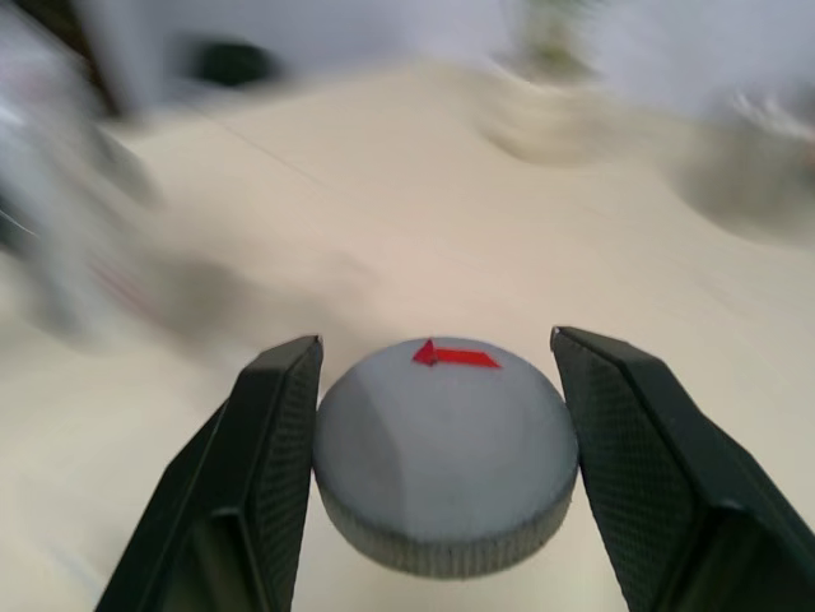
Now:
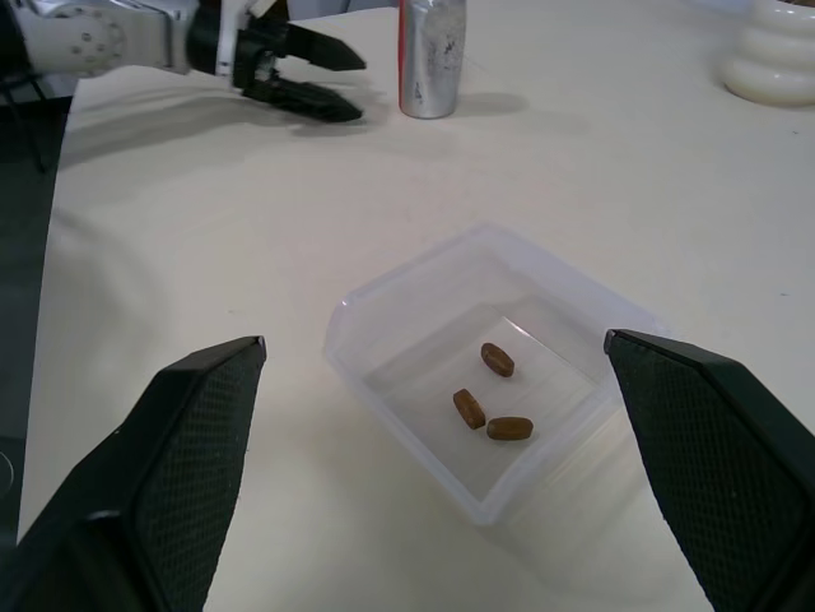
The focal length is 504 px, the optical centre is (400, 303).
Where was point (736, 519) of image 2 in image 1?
on the gripper
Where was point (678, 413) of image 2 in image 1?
on the gripper
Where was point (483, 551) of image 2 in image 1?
out of view
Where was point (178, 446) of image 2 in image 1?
on the gripper
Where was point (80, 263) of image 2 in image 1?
out of view
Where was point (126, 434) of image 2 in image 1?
on the gripper
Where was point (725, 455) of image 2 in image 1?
on the gripper
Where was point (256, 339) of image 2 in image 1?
on the gripper
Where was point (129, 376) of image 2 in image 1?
out of view
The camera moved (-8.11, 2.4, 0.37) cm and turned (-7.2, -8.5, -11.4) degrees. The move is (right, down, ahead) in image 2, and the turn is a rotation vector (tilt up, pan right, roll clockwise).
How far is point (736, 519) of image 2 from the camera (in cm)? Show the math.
Same point in image 1: it moves with the camera, so can't triangulate
Depth ≈ 6.5 cm
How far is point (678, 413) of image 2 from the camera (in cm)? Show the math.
Same point in image 1: it moves with the camera, so can't triangulate
Depth ≈ 7.8 cm
